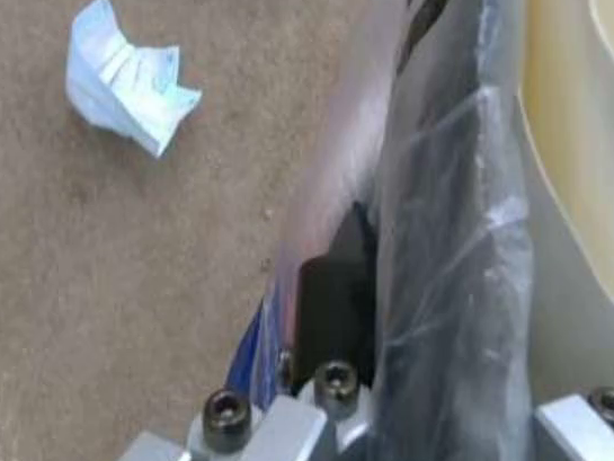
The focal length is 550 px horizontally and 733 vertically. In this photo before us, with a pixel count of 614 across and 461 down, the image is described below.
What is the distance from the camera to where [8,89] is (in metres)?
0.482

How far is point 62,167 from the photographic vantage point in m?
0.474

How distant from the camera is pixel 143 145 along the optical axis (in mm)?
457

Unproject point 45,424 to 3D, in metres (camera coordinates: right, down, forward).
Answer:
(-0.194, 0.108, 0.410)

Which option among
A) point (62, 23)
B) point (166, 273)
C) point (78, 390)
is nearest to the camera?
point (78, 390)

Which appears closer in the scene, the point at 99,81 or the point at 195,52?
the point at 99,81

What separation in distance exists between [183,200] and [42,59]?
0.158 meters

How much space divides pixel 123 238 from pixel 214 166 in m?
0.096

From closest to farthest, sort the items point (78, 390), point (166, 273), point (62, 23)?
point (78, 390) < point (166, 273) < point (62, 23)

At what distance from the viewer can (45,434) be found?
1.338 feet

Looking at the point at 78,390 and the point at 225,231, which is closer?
the point at 78,390

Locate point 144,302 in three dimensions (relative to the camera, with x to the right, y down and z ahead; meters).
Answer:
(-0.134, 0.045, 0.458)

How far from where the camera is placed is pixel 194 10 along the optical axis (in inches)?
22.11

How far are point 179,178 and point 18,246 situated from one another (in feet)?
0.446

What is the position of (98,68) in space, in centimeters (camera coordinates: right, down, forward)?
(-17.8, -10.4, 47.8)

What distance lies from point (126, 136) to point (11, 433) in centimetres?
20.6

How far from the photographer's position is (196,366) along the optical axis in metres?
0.453

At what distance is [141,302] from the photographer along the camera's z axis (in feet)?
1.499

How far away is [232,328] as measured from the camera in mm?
471

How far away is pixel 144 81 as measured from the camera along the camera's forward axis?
516 mm

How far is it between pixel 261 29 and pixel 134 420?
31.9 cm

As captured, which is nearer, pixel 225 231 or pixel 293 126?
pixel 225 231

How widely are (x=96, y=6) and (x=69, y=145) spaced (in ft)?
0.323
